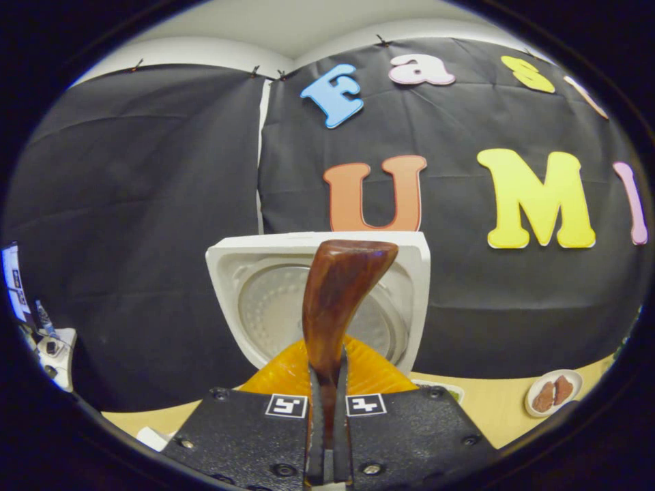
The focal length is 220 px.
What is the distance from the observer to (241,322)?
0.716 ft

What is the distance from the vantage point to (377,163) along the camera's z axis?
555 millimetres

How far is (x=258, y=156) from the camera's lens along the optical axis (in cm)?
77.4

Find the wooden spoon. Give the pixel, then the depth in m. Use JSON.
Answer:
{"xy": [333, 300], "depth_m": 0.085}

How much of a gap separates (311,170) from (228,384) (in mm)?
1009

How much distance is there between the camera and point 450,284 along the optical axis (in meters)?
0.47

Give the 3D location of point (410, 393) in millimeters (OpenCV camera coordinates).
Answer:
(33, 65, 63)

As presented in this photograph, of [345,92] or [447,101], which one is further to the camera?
[345,92]

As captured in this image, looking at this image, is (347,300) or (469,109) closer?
(347,300)

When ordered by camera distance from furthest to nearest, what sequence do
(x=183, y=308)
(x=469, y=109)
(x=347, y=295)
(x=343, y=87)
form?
1. (x=183, y=308)
2. (x=343, y=87)
3. (x=469, y=109)
4. (x=347, y=295)

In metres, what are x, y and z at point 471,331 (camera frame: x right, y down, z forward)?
(0.369, 0.247, 0.429)

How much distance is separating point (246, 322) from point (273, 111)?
2.744 ft

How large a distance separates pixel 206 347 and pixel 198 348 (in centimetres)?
3.6

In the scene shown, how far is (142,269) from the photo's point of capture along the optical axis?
55.6cm

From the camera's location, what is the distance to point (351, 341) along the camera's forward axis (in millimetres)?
128

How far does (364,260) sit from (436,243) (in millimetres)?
480

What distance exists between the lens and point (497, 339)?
1.262ft

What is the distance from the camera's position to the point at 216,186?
27.70 inches
